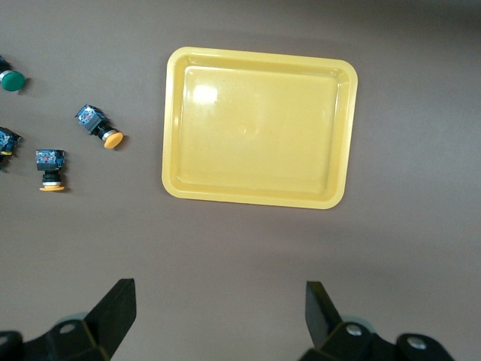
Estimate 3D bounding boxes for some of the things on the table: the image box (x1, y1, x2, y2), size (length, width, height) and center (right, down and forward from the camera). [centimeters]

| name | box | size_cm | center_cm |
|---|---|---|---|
| yellow plastic tray | [162, 47, 357, 209] | [33.3, 26.6, 2.3] | [3.2, -9.1, 53.2] |

